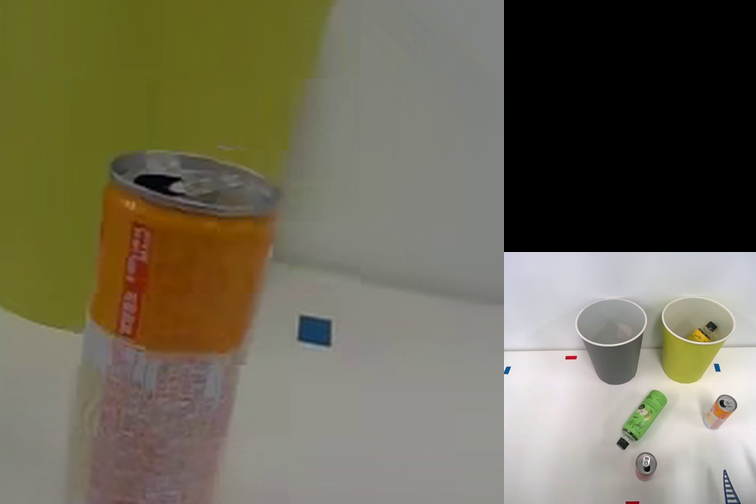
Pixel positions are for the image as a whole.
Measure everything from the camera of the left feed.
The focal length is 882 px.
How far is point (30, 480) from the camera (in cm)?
33.7
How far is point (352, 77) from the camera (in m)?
0.549
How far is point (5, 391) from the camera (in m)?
0.390
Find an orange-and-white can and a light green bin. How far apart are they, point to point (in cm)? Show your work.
Orange-and-white can: pixel (166, 366), depth ≈ 25.8 cm
Light green bin: pixel (124, 77), depth ≈ 38.3 cm
Difference in the image plane ≈ 12.8 cm
Depth difference = 38.3 - 25.8 = 12.5 cm
Total distance = √(difference in the image plane² + depth difference²) = √(12.8² + 12.5²) = 17.9 cm
